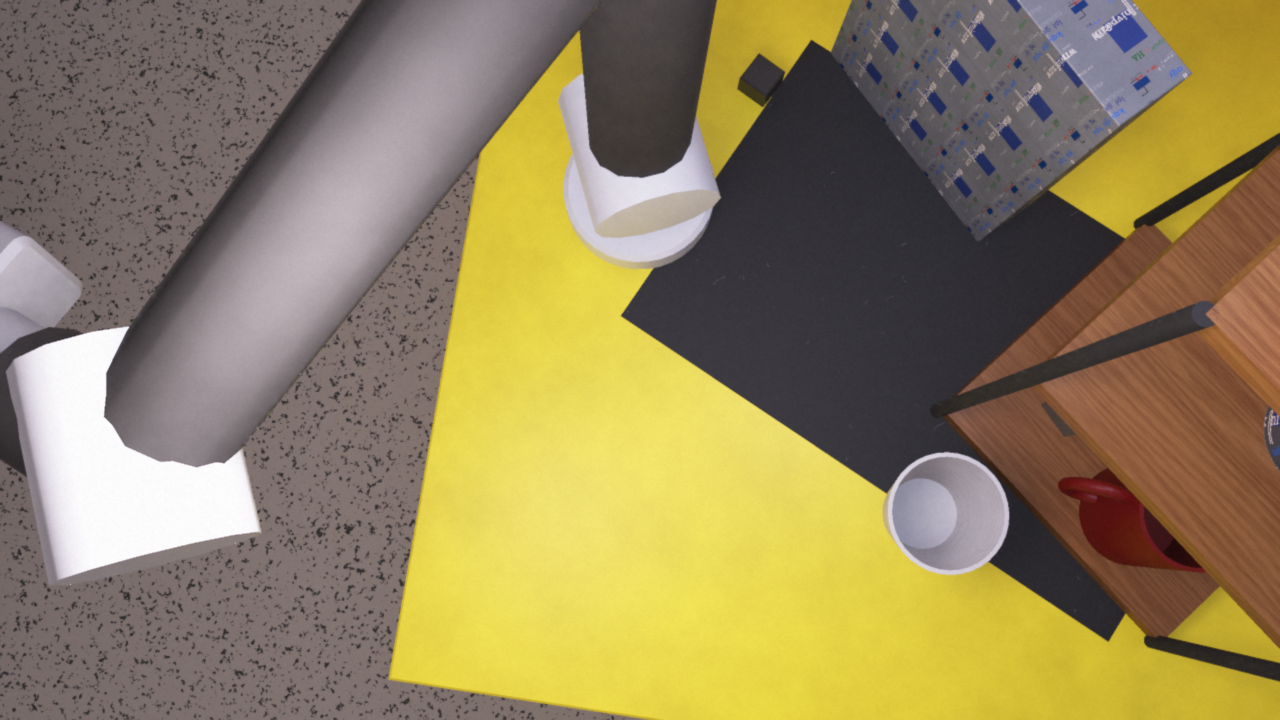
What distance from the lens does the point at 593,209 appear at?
78.4 centimetres

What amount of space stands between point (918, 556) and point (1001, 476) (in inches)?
4.26

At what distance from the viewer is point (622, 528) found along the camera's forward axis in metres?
0.89

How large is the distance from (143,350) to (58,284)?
0.15m

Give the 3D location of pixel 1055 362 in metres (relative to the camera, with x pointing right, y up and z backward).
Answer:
(0.233, -0.001, -0.628)

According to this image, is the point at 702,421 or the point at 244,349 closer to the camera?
the point at 244,349

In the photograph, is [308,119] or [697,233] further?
[697,233]

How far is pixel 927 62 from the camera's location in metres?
0.80

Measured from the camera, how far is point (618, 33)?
53.7 centimetres

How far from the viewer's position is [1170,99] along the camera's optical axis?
938mm

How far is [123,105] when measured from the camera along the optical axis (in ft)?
5.77

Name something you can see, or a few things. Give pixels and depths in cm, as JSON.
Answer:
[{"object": "cup", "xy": [947, 513], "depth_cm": 88.7}, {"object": "box", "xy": [1004, 89], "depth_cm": 73.4}]

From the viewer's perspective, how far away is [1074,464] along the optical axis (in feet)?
2.88

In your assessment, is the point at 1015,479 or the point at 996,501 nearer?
the point at 996,501

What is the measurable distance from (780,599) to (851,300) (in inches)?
9.74

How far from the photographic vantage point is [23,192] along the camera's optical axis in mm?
1740

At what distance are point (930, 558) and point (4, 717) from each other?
56.54 inches

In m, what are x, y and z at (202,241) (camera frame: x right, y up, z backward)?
(-0.180, 0.049, -0.462)
